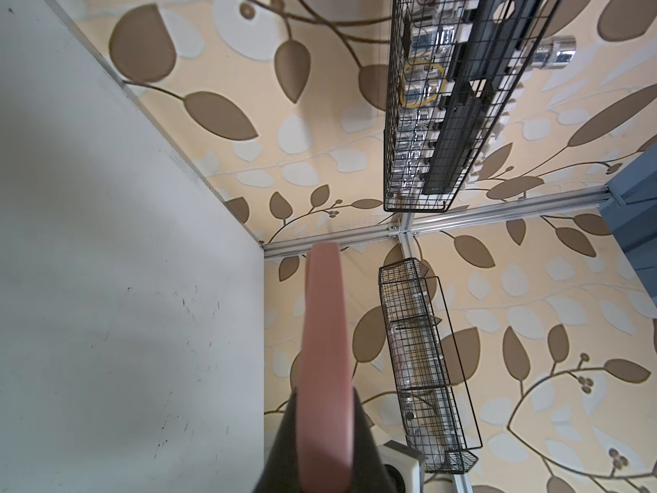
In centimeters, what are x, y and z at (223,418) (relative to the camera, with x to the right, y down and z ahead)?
(-17.4, 26.8, 45.3)

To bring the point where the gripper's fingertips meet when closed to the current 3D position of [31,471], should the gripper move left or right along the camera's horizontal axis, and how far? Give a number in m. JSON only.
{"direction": "left", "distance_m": 0.214}

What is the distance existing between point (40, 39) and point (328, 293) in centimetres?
37.4

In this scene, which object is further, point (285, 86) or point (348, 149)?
point (348, 149)

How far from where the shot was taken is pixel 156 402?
0.320m

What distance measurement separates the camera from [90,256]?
26.7cm

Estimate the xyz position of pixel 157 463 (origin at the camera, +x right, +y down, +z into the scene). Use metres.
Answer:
(-0.195, 0.231, 0.309)

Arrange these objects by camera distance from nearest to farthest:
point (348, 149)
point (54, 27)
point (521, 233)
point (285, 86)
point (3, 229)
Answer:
point (3, 229)
point (54, 27)
point (285, 86)
point (348, 149)
point (521, 233)

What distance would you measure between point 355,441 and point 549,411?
767 mm

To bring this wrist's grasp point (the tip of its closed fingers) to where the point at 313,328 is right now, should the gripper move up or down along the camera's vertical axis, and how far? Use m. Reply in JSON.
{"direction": "up", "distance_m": 0.032}

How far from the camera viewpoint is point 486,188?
69.9 cm

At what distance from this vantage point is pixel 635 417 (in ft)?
1.891

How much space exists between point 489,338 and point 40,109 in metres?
0.840

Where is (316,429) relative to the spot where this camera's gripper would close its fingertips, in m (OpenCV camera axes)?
(0.000, -0.015, -0.037)

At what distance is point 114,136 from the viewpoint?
320mm

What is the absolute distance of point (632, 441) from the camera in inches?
22.15

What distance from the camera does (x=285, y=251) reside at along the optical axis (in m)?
0.821

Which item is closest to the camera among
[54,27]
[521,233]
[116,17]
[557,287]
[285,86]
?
[54,27]

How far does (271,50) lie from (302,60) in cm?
4.2

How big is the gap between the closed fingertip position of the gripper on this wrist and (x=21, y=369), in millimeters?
250

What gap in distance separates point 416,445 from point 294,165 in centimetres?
54.5

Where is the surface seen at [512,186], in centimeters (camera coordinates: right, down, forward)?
(46.5, -14.2, 70.2)

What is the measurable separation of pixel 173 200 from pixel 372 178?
0.394 meters

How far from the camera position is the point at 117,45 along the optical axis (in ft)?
1.089

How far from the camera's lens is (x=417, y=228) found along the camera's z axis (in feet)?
2.586

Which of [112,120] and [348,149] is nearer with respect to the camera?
[112,120]

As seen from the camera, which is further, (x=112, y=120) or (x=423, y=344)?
(x=423, y=344)
